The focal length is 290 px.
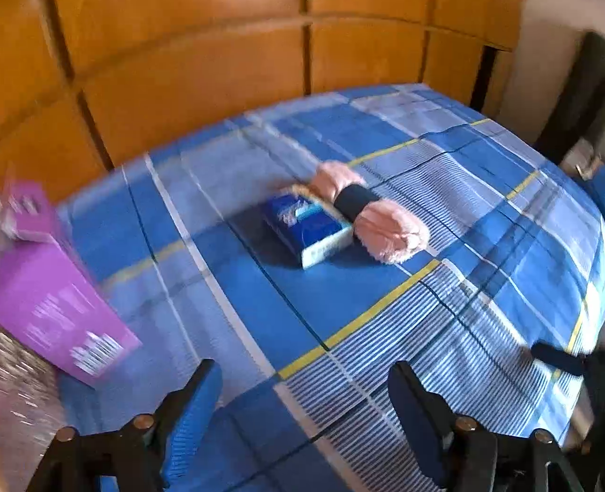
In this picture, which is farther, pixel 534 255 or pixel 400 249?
pixel 534 255

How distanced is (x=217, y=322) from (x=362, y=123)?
366 mm

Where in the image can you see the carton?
(52, 296)

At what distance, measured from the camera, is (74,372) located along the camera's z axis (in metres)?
0.142

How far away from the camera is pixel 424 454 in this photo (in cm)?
6.4

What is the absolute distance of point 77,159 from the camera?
329 mm

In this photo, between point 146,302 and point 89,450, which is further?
point 146,302

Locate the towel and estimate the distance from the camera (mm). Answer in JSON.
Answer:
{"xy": [372, 214], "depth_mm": 232}

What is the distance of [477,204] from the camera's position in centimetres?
29.7

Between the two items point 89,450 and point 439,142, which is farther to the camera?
point 439,142

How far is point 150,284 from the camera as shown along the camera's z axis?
0.232m

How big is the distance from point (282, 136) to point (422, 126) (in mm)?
236

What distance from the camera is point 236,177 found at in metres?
0.329

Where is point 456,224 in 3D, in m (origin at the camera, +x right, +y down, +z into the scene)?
(0.161, -0.027, 0.275)

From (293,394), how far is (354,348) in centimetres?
5.3

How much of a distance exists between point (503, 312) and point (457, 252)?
72 mm

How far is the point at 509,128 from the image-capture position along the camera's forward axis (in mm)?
1057

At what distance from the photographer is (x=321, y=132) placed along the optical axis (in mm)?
398

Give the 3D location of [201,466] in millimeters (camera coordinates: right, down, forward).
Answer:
(-64, 133, 133)
